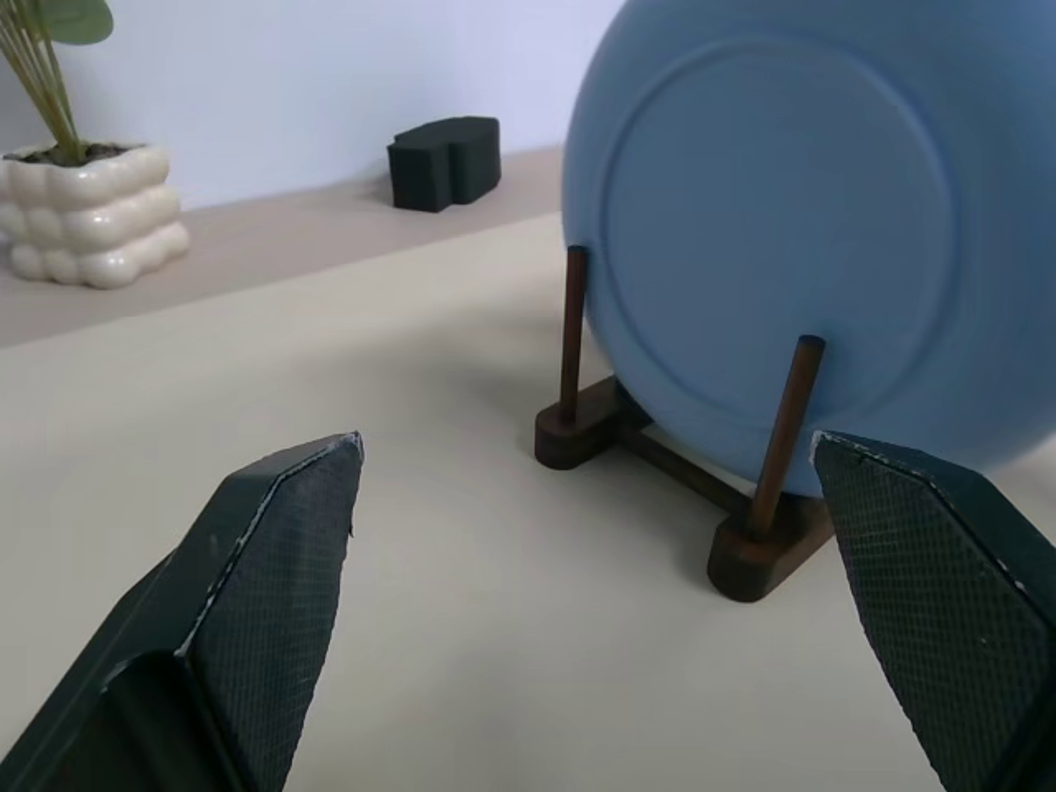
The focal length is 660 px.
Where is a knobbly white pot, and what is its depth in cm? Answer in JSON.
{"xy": [96, 223], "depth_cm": 41.3}
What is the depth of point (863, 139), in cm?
15.5
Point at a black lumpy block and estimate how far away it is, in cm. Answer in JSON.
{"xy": [446, 164], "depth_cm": 56.9}
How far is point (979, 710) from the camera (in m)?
0.065
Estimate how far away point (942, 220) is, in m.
0.149
